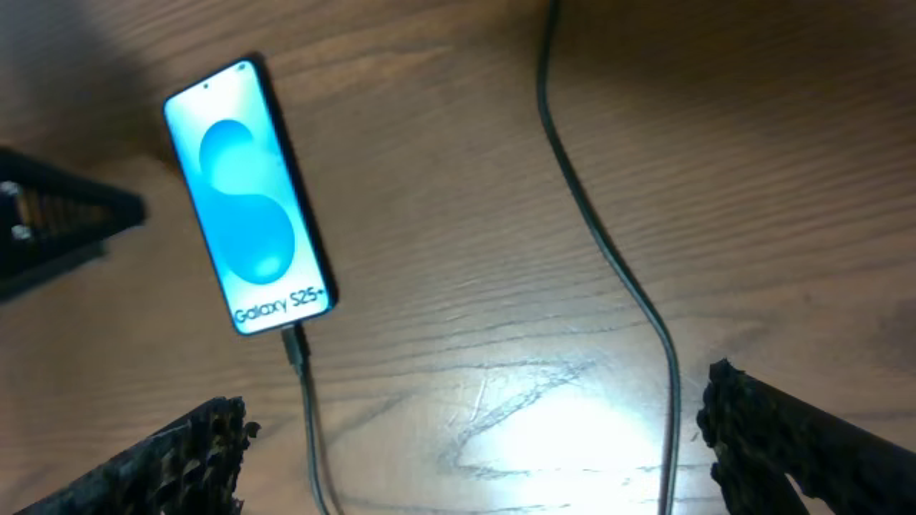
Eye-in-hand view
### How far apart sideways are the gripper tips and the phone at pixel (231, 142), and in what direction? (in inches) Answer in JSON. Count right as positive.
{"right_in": -5.4}

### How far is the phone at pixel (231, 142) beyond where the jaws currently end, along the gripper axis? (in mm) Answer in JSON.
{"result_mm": 211}

